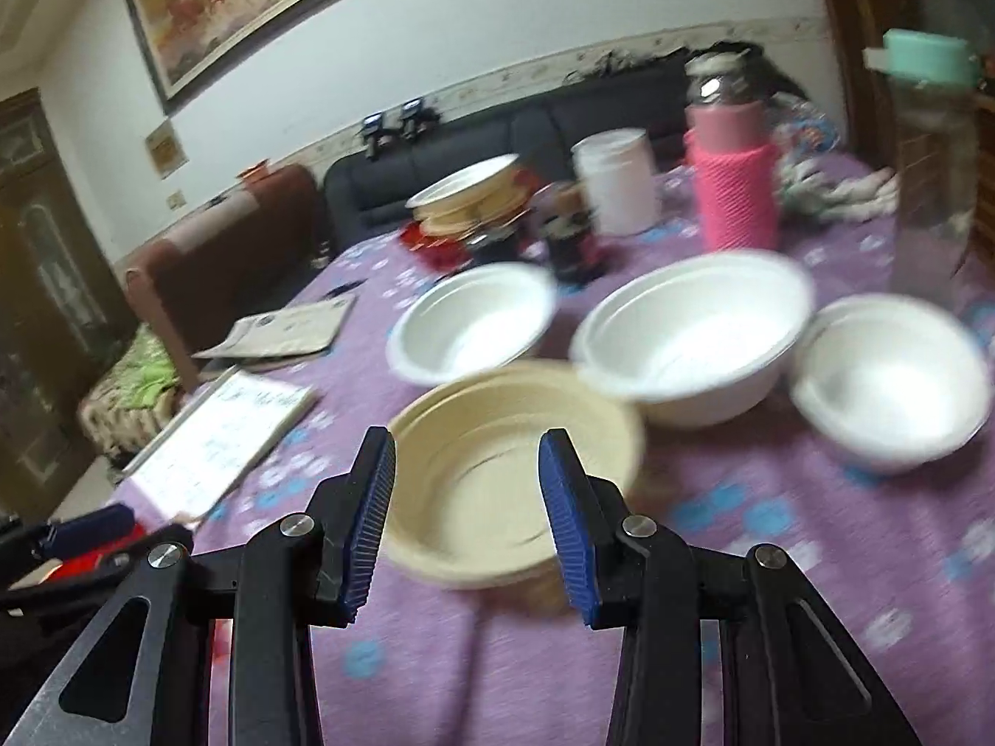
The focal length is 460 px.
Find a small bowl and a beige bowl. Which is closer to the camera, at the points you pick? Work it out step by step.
Small bowl: at (484, 318), depth ≈ 39.2 cm
Beige bowl: at (467, 521), depth ≈ 24.4 cm
Compare the depths: 24.4 < 39.2
Closer to the camera: beige bowl
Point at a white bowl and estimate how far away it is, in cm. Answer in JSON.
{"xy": [697, 341], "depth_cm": 29.0}
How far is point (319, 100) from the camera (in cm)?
170.3
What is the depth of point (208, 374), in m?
0.522
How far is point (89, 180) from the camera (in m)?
2.285
